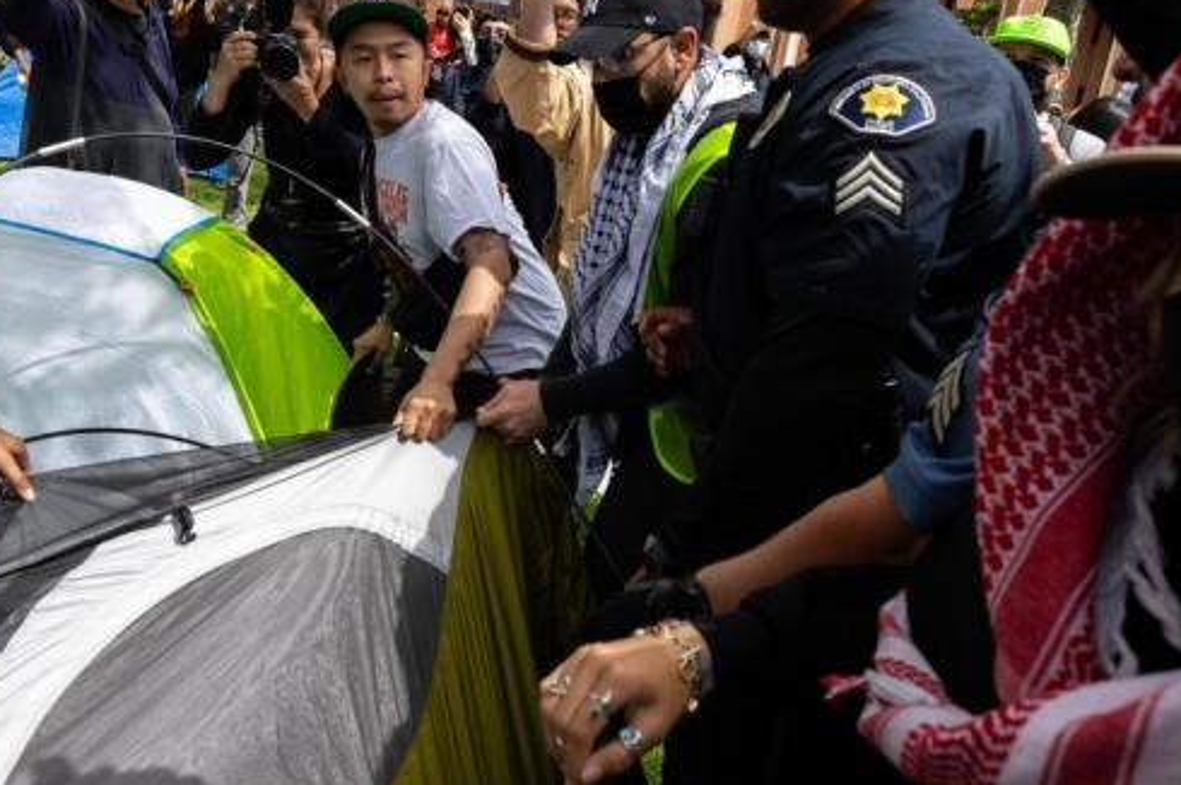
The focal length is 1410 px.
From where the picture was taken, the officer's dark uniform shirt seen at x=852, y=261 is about 1.330 m away.
